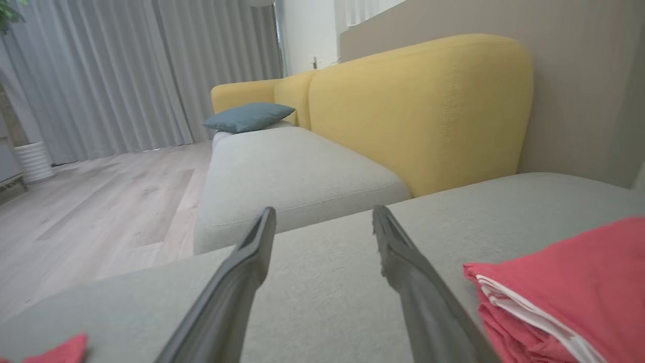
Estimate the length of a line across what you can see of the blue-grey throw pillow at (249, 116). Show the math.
Actual span ~ 65.3 cm
Opposite edges: (202, 124), (294, 110)
Span in pixels = sqrt((294 - 202)**2 + (124 - 110)**2) = 93 px
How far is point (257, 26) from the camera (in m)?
3.133
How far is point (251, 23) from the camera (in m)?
3.100
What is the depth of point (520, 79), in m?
0.580
